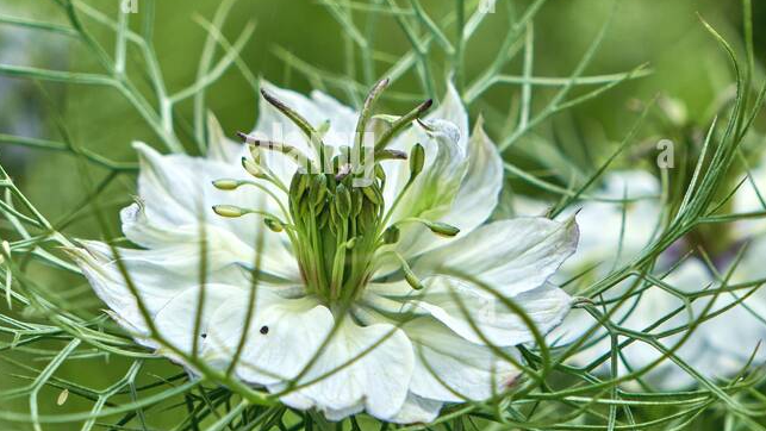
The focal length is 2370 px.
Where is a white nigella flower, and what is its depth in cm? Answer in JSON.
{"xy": [338, 258], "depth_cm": 20.6}
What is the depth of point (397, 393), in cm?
19.4
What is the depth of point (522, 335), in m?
0.199
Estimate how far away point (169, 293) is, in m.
0.205
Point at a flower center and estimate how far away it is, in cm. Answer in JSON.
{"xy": [338, 198], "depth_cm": 20.7}
